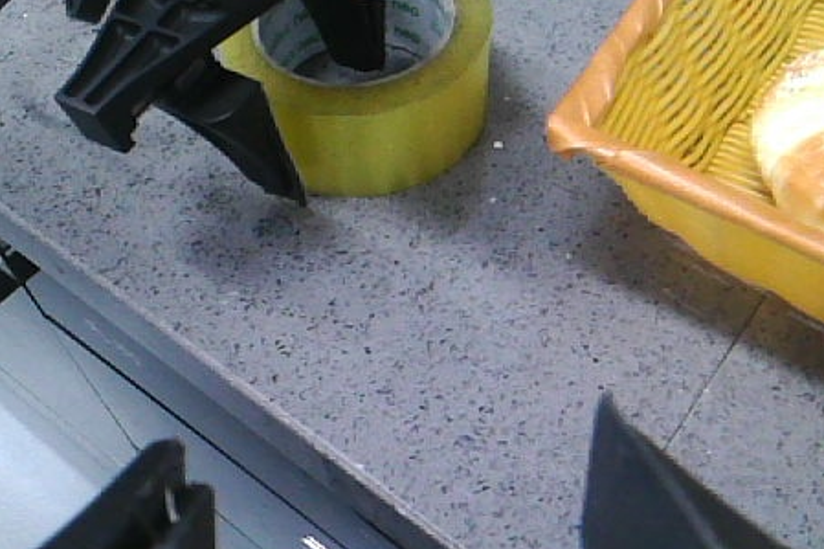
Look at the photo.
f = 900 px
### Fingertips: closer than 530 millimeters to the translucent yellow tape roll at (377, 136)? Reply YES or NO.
YES

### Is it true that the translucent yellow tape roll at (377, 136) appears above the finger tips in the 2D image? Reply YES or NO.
YES

